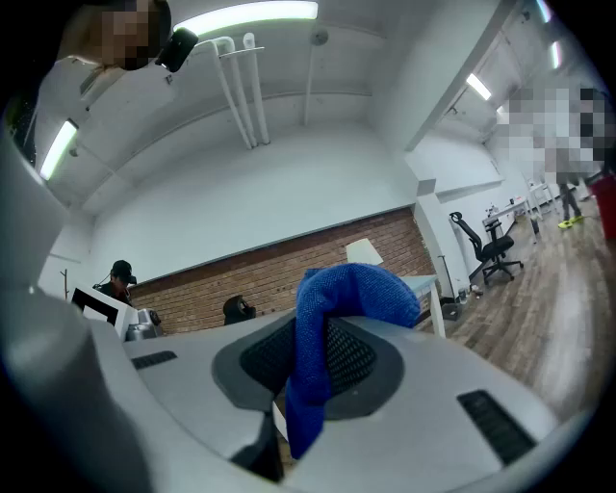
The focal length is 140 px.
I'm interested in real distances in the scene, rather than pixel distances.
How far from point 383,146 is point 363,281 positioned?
2.597 metres

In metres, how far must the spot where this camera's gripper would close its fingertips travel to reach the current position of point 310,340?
0.025

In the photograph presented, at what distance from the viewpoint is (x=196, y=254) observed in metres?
1.313

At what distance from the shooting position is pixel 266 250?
1.519 metres

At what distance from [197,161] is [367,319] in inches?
99.70

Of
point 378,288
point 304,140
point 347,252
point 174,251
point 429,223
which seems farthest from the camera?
point 304,140

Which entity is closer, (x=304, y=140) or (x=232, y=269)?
(x=232, y=269)

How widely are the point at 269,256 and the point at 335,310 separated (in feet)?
4.880

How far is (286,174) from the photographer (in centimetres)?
161.9

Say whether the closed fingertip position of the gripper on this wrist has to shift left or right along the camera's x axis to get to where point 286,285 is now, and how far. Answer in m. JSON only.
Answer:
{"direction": "left", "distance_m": 0.238}

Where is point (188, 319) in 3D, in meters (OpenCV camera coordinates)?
(-1.396, 0.886, 1.254)

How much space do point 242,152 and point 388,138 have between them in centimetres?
211.7

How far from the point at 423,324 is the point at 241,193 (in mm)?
2622

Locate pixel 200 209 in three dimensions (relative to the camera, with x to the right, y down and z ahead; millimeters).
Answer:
(-1273, -377, 1436)

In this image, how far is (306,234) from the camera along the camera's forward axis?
159.2 centimetres

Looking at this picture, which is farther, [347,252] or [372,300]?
[347,252]

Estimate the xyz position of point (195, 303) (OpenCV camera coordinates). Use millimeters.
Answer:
(-1283, 697, 1311)

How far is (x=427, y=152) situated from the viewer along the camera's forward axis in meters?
1.932

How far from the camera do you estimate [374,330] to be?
0.238ft

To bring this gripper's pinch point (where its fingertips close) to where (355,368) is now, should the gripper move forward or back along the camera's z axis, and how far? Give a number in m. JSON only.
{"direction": "back", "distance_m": 0.044}

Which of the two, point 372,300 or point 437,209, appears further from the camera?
point 437,209

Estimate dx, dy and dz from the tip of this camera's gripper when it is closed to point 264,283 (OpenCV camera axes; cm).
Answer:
(-46.9, 37.9, 132.7)

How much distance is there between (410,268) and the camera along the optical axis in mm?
1575

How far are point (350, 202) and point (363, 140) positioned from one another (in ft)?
3.965

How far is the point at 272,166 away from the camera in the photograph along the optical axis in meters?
1.642

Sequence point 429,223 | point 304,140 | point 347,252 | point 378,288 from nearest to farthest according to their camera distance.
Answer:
point 378,288 → point 347,252 → point 429,223 → point 304,140

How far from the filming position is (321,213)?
152.2 cm
